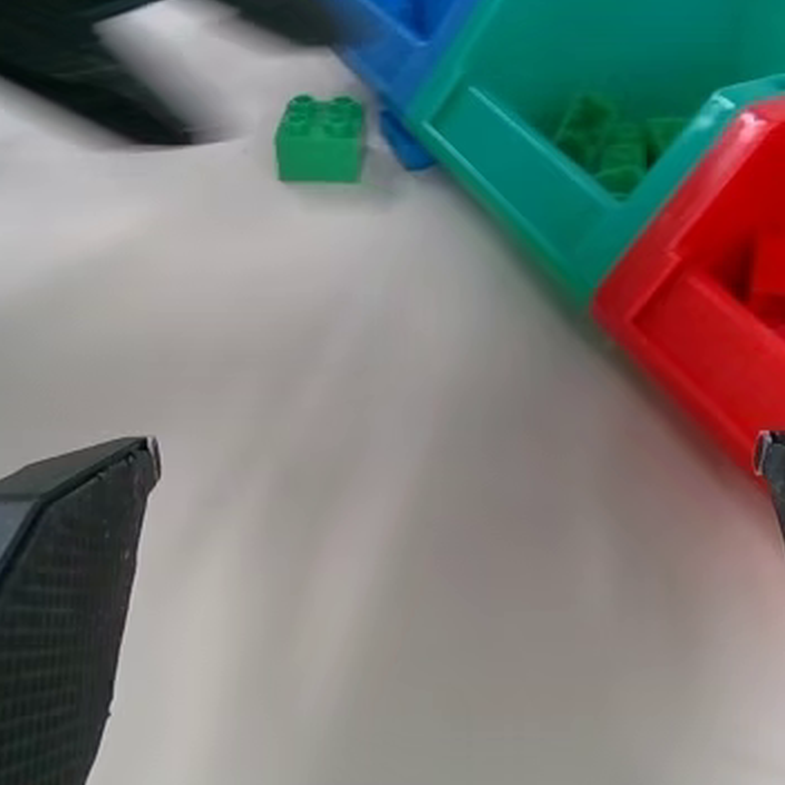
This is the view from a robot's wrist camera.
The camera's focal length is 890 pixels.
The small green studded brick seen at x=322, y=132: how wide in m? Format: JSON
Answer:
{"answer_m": 0.033}
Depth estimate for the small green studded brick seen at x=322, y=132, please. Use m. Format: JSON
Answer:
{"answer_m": 0.337}
